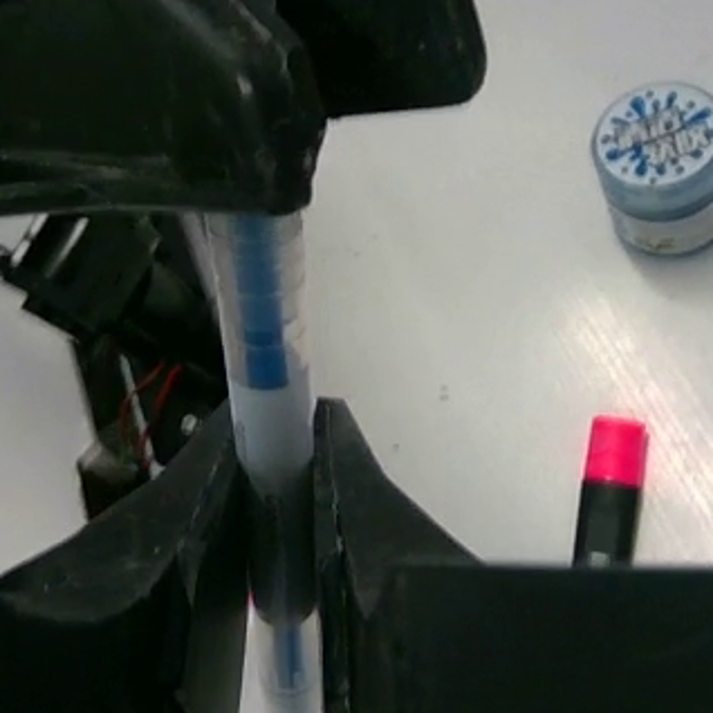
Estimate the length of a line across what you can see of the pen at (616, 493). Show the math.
Physical size ≈ 2.8 cm
Edges: (581, 489), (641, 497)
Apparent size = √((641 - 581)² + (497 - 489)²) = 61 px
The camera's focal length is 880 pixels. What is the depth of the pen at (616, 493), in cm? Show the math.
Distance from the camera = focal length × physical size / apparent size = 880 × 2.8 / 61 = 40.4 cm
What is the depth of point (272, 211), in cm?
7.7
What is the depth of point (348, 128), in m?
0.609
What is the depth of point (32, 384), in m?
0.635
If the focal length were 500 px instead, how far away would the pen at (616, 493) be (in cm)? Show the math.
Distance from the camera = focal length × physical size / apparent size = 500 × 2.8 / 61 = 23.0 cm
